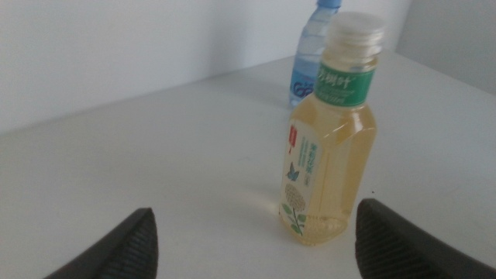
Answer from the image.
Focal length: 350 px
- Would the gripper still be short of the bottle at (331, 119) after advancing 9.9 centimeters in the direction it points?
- yes
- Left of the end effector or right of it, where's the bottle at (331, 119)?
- Hmm, right.
